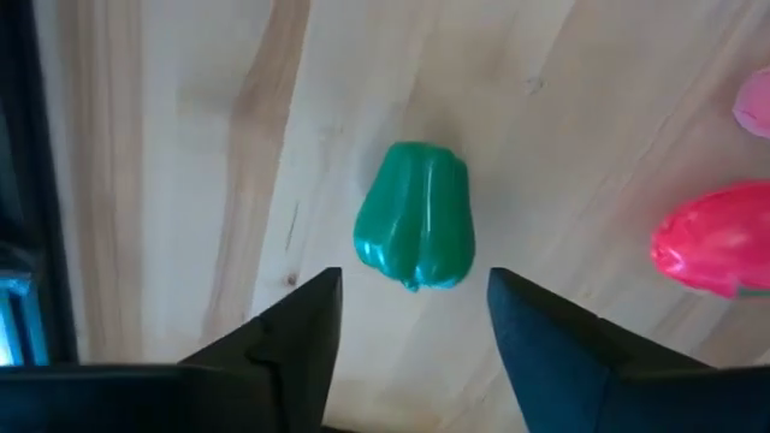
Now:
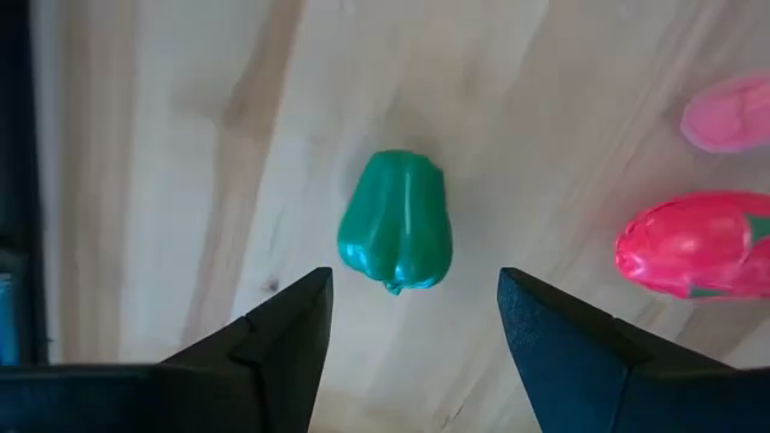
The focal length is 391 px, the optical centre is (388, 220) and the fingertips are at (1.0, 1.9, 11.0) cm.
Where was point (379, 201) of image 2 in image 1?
[398, 198]
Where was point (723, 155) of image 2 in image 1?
out of view
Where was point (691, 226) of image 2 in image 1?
[739, 220]
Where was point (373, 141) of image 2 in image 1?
[392, 130]
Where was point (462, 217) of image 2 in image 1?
[485, 209]
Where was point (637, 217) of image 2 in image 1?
[678, 210]
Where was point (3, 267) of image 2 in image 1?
[26, 267]
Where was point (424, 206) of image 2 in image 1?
[445, 203]
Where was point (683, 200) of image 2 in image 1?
[733, 191]
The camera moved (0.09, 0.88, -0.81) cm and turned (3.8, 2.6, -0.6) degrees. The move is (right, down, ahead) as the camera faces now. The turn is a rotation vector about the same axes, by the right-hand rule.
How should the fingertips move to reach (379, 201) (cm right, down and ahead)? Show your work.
Same point in image 1: (398, 198)
Lens distortion: small
With the camera's turn undone = (398, 198) rotated by (-3.8, -2.6, 0.6) degrees = (380, 224)
Shift in y = 224 − 201 = 23 px
Pixels from centre = 224 − 220 = 4 px
Depth = (focal length × move down − pixels from centre × move ahead) / shift = (391 × 0.88 − 4 × (-0.81)) / 23 = (344.08 − (-3.24)) / 23 = 347.32 / 23 = 15.1 cm
Right of the camera = (x − centre x) × depth / focal length = (379 − 388) × 15.1 / 391 = -0.3 cm
Down from the camera = (y − centre y) × depth / focal length = (201 − 220) × 15.1 / 391 = -0.7 cm
Offset = (right, down, depth) − fingertips = (-0.3, -0.7, 15.1) − (1.0, 1.9, 11.0) = (-1.3, -2.6, 4.1) cm
Between the fingers? no
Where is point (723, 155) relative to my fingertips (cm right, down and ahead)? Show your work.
Same point in image 1: out of view, so can't triangulate
Depth ≈ 16.6 cm
Right of the camera ≈ 14.5 cm
Down from the camera ≈ -2.8 cm
Offset = (right, down, depth) − fingertips = (14.5, -2.8, 16.6) − (1.0, 1.9, 11.0) = (13.5, -4.7, 5.6) cm
Between the fingers? no
